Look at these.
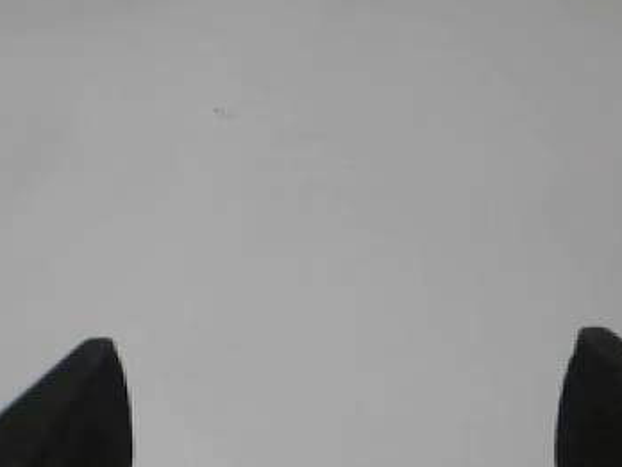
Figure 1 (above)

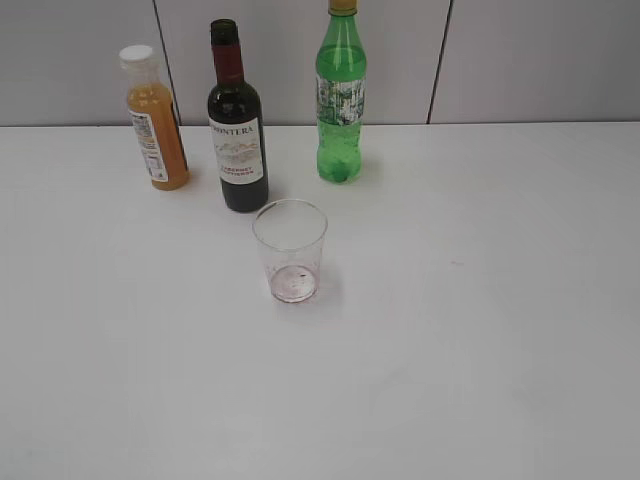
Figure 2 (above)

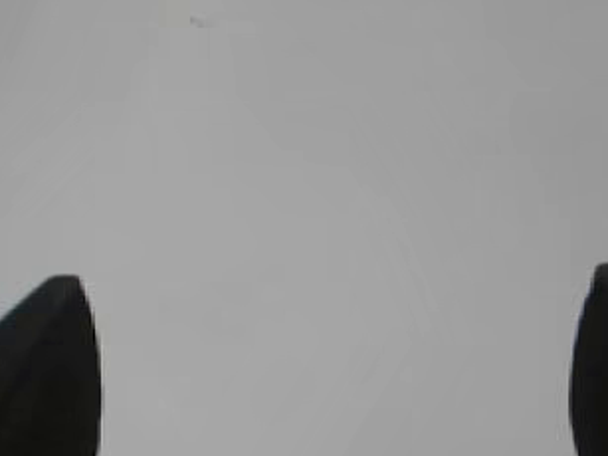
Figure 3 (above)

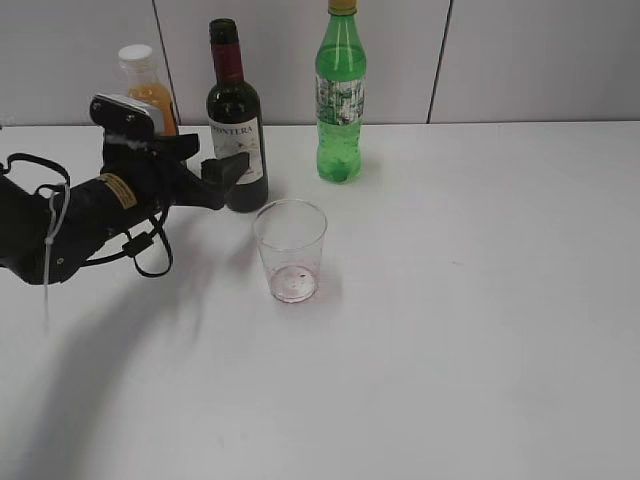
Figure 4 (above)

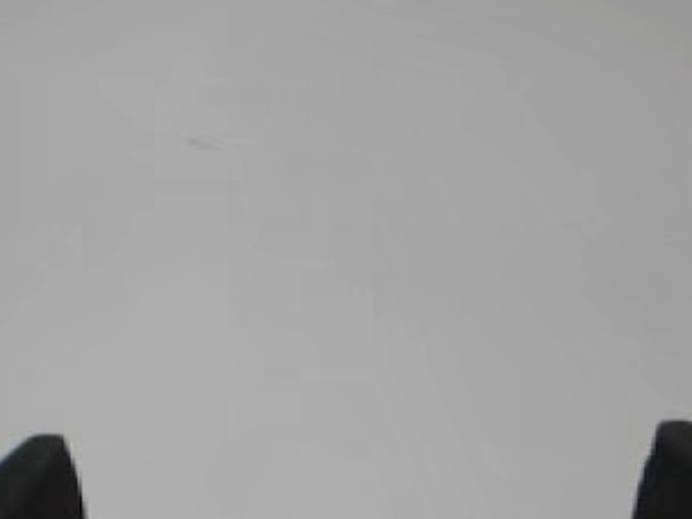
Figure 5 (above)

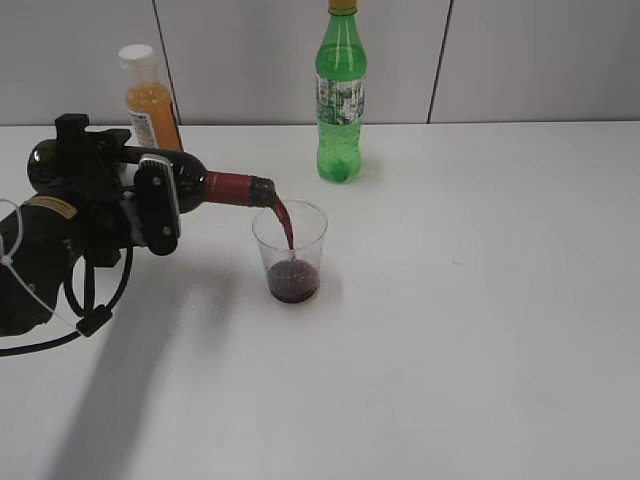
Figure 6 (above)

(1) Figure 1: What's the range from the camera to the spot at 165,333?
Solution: 15 in
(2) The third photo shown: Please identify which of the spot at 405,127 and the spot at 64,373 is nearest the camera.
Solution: the spot at 64,373
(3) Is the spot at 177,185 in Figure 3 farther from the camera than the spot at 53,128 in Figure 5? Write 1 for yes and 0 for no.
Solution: 0
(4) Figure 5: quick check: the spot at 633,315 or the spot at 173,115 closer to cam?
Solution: the spot at 633,315
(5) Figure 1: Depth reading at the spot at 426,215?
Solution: 17 in
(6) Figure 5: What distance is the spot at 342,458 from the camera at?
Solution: 15 in
